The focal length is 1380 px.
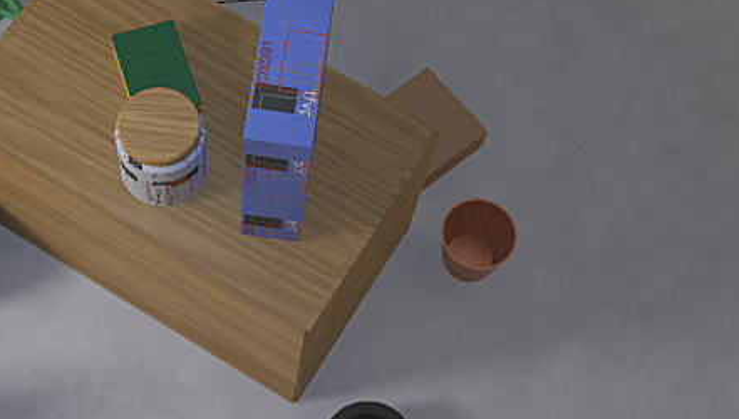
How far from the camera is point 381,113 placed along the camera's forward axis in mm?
1395

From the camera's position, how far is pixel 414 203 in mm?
1545

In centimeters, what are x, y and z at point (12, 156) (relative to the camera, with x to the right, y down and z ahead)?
(-34.9, -5.2, 134.0)

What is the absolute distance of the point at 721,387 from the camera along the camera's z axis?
1591 millimetres

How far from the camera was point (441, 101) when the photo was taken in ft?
5.430

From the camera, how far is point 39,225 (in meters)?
1.495

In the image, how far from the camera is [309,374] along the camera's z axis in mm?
1495

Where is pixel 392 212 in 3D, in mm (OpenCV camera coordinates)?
(24, 3, 1398)

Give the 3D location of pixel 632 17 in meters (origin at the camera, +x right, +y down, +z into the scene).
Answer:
(0.336, -0.245, 1.776)

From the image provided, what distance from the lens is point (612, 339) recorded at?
5.254 feet

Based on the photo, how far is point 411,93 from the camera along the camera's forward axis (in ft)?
5.432

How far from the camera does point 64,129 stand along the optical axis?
1.355 metres
